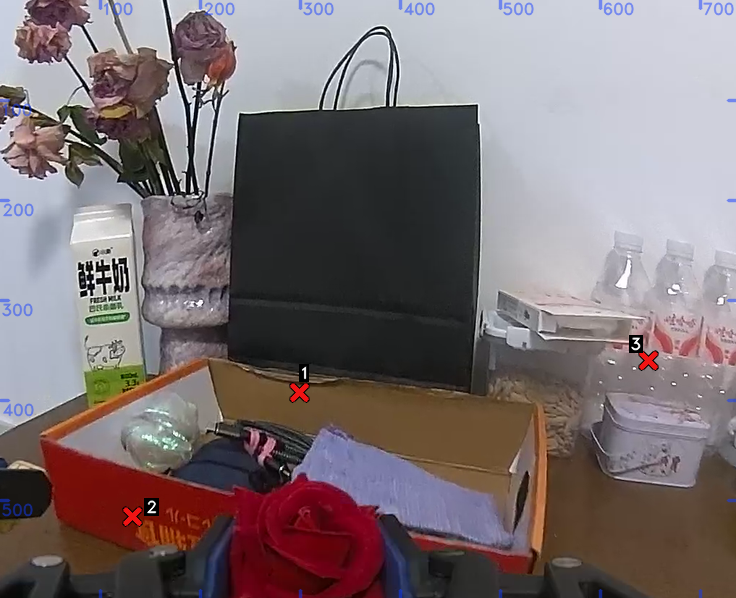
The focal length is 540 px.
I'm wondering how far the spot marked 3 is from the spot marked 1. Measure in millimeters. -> 364 mm
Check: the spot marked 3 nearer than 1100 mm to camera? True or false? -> True
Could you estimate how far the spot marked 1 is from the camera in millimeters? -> 501 mm
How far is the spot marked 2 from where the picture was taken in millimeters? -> 294 mm
